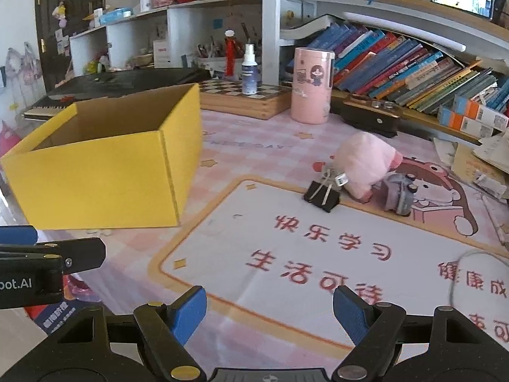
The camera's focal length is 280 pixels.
If the screen darkens row by row starting at the top, which of the pink plush toy or the pink cylinder at (313, 65) goes dark first?
[1] the pink cylinder [2] the pink plush toy

1

Starting at the camera, which would the arm touch after the longer straight move, the pink cylinder at (313, 65) or the pink plush toy?
[1] the pink plush toy [2] the pink cylinder

2

If a background remover erased everything farther away than the nearer of the pink plush toy and the pink cylinder at (313, 65), would the pink plush toy survive?
[1] no [2] yes

2

Scanning this image right to left, as in Arabic, would you reach the pink plush toy after or before the centre?
[1] before [2] after

1

